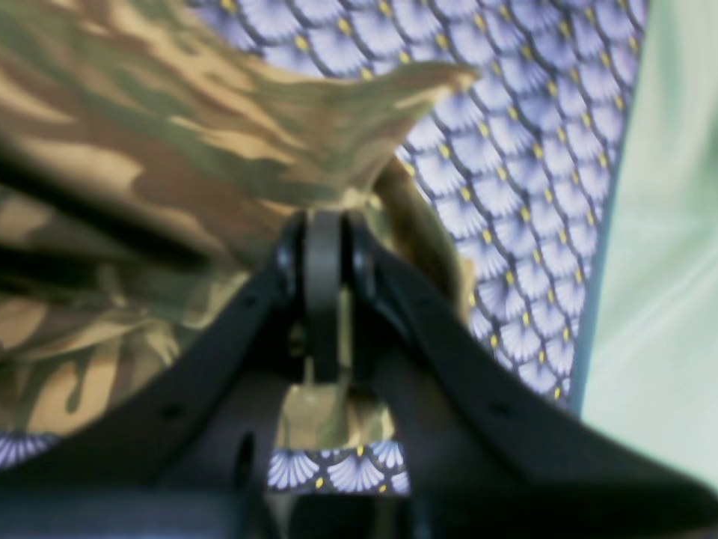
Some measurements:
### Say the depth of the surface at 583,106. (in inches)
11.0 in

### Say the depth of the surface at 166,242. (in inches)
6.2 in

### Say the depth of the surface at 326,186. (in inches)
7.5 in

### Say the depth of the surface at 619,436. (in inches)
11.8 in

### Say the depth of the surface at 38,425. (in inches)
6.0 in

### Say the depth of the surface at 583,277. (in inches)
11.1 in

